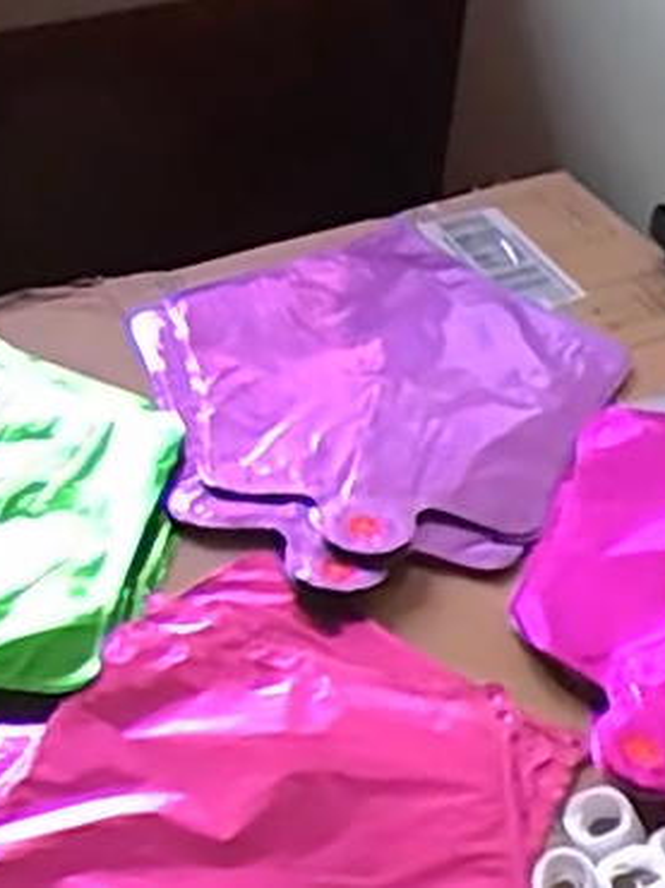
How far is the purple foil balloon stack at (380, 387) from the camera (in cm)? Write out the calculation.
Endpoints: (143, 362), (629, 365)
Real size ≈ 24.8 cm
Size in the image = √((629 − 143)² + (365 − 362)²) = 486 px
Focal length ≈ 1360 px
Depth = focal length × real size / size in the image = 1360 × 24.8 / 486 = 69.4 cm
